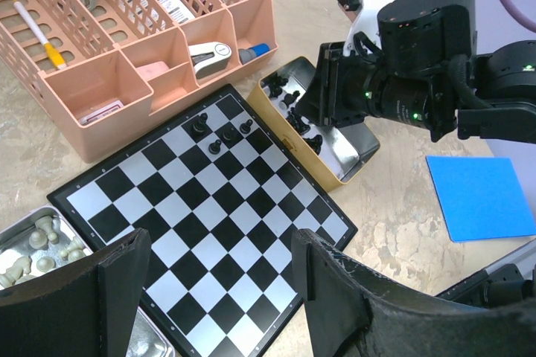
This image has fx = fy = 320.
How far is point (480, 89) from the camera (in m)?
0.269
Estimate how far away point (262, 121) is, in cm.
46.3
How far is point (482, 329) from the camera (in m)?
0.041
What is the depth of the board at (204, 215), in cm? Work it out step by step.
Physical size ~ 27.8 cm
Endpoints: (139, 140), (290, 316)
Size in the image = sqrt((290 - 139)**2 + (316 - 140)**2) = 232 px
Distance from the camera = focal length * physical size / size in the image = 320 * 27.8 / 232 = 38.3 cm
